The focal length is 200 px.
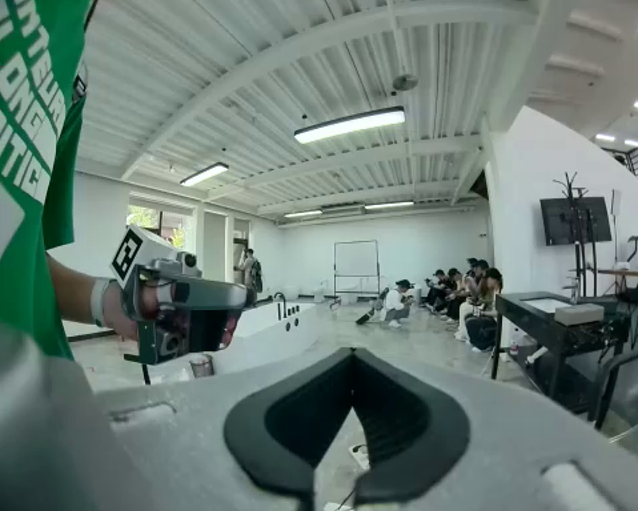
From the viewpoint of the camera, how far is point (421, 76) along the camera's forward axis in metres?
1.260

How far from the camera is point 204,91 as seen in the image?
1438 millimetres

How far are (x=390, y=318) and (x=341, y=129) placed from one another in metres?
2.991

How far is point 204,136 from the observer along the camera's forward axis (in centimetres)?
222.2

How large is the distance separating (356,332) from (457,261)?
9.920 feet

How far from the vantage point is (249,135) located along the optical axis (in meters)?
2.306

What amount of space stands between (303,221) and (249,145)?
9.342ft

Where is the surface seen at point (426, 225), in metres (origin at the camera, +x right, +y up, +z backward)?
(2.539, 0.710, -4.244)

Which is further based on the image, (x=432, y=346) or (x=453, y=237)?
(x=453, y=237)

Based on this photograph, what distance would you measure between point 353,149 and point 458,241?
334.6 centimetres

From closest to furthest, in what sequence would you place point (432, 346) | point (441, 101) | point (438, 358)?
point (441, 101)
point (438, 358)
point (432, 346)

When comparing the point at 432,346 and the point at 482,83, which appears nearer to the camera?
the point at 482,83

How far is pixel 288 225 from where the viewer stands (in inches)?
213.64

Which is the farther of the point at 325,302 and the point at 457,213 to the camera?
the point at 325,302

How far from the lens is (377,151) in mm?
2533

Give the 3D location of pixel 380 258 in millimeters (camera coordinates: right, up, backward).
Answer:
(1472, -88, -4656)

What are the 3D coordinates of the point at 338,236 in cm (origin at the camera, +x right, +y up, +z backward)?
(49.1, 48.1, -494.2)

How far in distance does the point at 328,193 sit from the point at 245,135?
2518 mm

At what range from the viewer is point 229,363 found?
174.6 cm

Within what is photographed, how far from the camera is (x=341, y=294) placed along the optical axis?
4.985 m

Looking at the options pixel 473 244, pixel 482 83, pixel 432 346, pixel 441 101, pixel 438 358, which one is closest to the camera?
pixel 482 83

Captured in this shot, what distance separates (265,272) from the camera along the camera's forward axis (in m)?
5.196

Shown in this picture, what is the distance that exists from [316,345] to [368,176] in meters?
3.077
